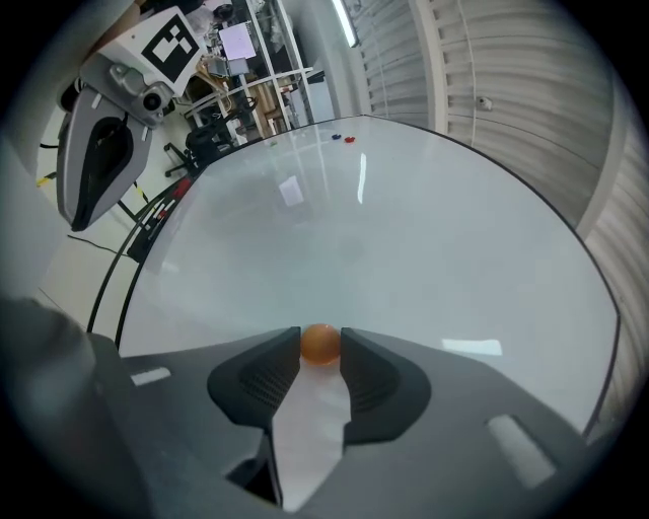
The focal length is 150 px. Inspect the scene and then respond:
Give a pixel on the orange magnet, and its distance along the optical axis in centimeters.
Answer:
(320,342), 10.8 centimeters

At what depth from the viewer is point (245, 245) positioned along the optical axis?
0.618 ft

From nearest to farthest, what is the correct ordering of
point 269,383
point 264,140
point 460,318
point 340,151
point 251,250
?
point 269,383, point 460,318, point 251,250, point 340,151, point 264,140

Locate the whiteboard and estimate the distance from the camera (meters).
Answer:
(406, 234), 0.154 meters

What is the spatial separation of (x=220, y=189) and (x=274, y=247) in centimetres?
31.3

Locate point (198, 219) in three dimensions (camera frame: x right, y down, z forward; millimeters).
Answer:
(-268, -78, 268)

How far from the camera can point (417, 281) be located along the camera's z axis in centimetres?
12.4

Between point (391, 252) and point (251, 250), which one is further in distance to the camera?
point (251, 250)

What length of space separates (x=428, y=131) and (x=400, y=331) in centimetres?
66.5

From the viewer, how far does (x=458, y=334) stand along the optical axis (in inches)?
3.55

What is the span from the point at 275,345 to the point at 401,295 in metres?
0.104

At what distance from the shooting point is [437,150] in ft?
0.912

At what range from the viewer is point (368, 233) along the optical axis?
0.537ft

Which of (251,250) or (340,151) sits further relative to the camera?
(340,151)

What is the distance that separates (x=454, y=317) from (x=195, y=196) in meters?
0.616

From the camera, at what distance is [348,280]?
0.450 ft

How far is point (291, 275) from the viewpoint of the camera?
5.95 inches

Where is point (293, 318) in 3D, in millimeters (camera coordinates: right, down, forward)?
(-26, 54, 125)

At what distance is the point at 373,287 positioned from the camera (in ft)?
0.422
